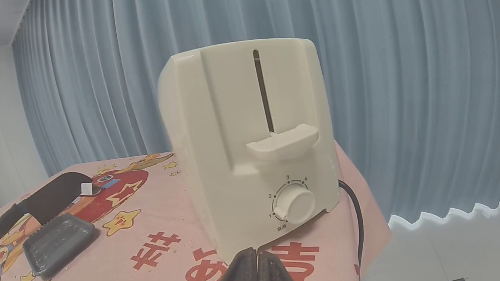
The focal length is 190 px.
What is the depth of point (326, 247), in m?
0.141
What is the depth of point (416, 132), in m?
0.771
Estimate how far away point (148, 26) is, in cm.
88.7
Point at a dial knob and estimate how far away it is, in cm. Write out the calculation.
Location: (295, 201)
Endpoints: (288, 221), (302, 185)
Apparent size = sqrt((302 - 288)^2 + (221 - 185)^2) = 39 px
True size ≈ 2.8 cm
Depth = focal length * true size / apparent size = 190 * 2.8 / 39 = 13.6 cm
